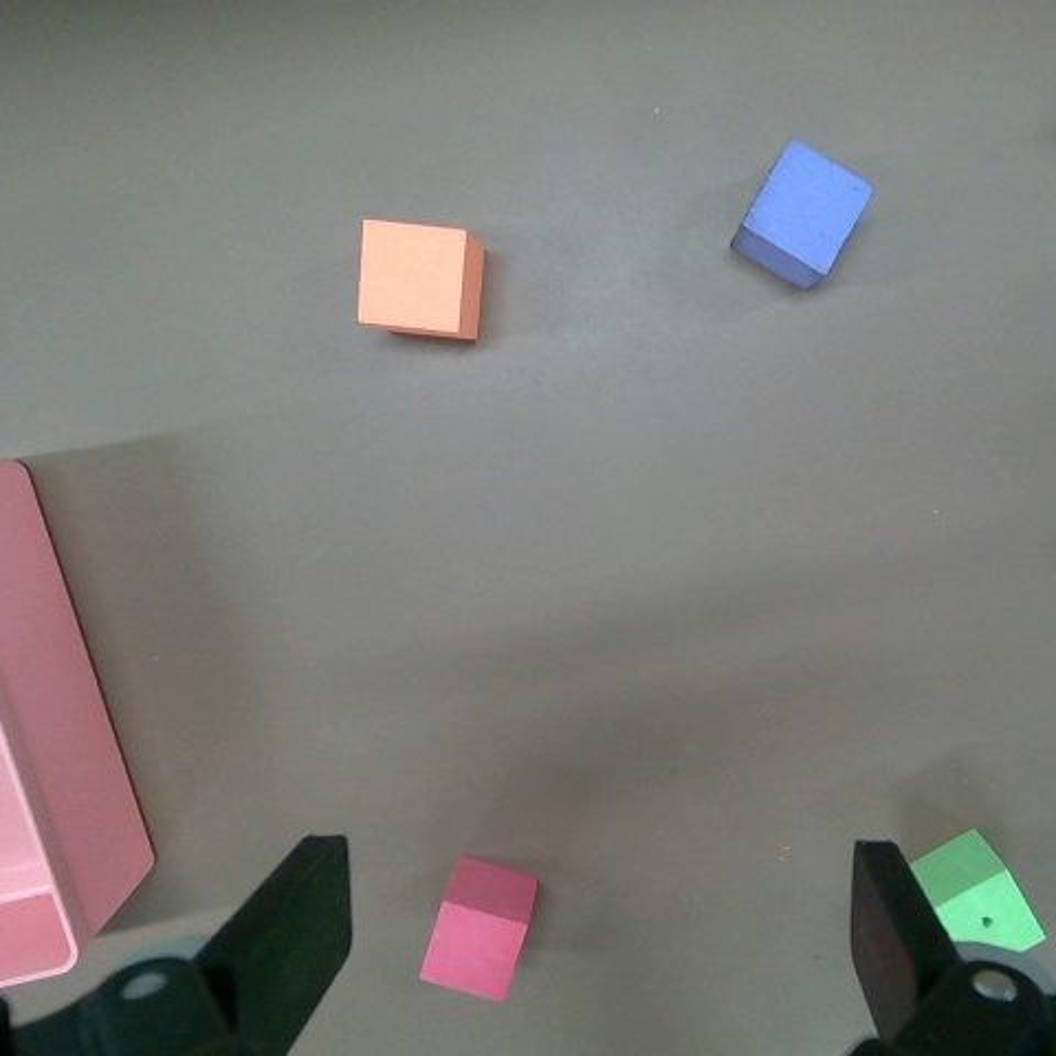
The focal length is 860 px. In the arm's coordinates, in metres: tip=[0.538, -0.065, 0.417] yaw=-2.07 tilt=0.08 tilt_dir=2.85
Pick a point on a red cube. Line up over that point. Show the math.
Red cube: pixel (480, 929)
Spot straight below the gripper: (633, 528)
Offset right in the image ≈ -0.105 m
Offset up in the image ≈ -0.252 m
Image right, in the arm's axes = (cos(yaw), sin(yaw)) = (cos(-2.07), sin(-2.07)) = (-0.479, -0.878)
Image up, in the arm's axes = (-sin(yaw), cos(yaw)) = (0.878, -0.479)
Move = offset right * image right + offset up * image up = -0.105 * (-0.479, -0.878) + (-0.252) * (0.878, -0.479) = (-0.171, 0.213) m
Target = tip + move = (0.538, -0.065) + (-0.171, 0.213) = (0.367, 0.148) m
Distance to move = sqrt((-0.171)^2 + 0.213^2) = 0.273 m
Lined up before the move (within 0.02 m)? 0.273 >= 0.02, so no
